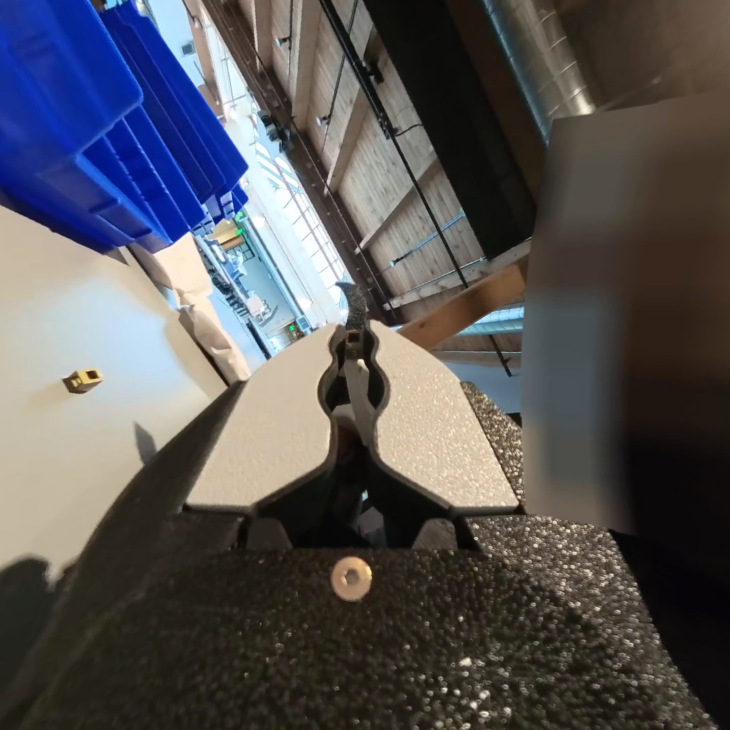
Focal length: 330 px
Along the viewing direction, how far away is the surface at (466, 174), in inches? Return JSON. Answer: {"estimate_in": 83.7}
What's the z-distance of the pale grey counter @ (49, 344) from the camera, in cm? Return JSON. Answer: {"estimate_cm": 15.9}
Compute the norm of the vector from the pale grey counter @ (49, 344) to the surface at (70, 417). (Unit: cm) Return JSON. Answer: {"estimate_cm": 4.4}
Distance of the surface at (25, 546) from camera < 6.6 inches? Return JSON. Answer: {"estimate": true}
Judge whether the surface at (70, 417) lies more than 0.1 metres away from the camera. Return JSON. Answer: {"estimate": true}
